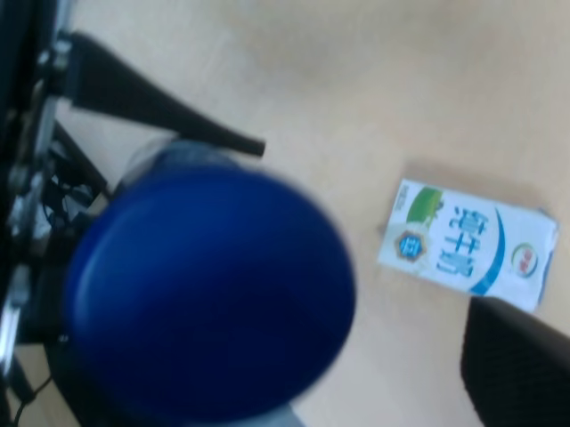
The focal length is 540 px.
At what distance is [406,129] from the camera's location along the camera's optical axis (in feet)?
1.47

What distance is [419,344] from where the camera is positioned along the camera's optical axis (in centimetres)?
42.4

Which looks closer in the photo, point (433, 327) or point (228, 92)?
point (433, 327)

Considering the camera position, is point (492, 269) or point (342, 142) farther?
point (342, 142)

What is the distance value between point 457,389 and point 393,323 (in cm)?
6.6

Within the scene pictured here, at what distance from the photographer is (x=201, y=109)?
0.55 m

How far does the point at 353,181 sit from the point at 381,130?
48 millimetres

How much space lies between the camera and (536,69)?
0.41 m

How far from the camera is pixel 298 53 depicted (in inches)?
19.90

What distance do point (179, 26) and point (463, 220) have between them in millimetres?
371

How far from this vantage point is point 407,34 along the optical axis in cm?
45.7

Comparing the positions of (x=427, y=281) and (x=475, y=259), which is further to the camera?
(x=427, y=281)

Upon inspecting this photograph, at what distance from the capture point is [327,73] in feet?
1.60

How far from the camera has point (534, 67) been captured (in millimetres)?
406

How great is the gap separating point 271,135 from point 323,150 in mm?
58

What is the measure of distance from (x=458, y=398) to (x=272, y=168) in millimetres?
249

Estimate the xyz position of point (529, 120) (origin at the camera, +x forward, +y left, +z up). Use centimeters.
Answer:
(40.4, -17.5, 7.7)

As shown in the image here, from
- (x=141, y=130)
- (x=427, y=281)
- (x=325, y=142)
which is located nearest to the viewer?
(x=427, y=281)

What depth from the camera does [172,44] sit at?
582 mm

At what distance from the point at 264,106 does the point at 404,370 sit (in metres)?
0.27

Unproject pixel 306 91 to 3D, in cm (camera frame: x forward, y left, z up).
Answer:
(49.7, -1.5, 12.2)

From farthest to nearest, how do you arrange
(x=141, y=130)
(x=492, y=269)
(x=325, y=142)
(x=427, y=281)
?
(x=141, y=130) > (x=325, y=142) > (x=427, y=281) > (x=492, y=269)

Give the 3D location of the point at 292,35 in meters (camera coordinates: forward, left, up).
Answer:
(0.511, -0.002, 0.177)
